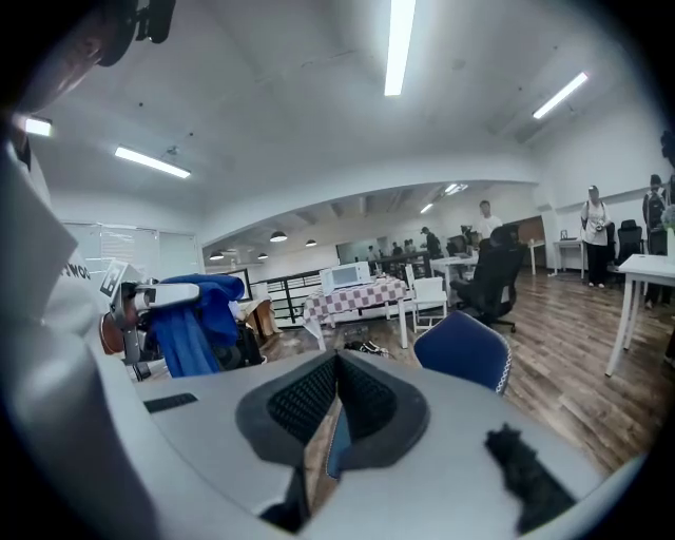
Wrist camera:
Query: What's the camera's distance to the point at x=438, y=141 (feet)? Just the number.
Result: 7.2
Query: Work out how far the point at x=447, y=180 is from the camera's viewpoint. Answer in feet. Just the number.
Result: 7.4
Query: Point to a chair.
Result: x=464, y=353
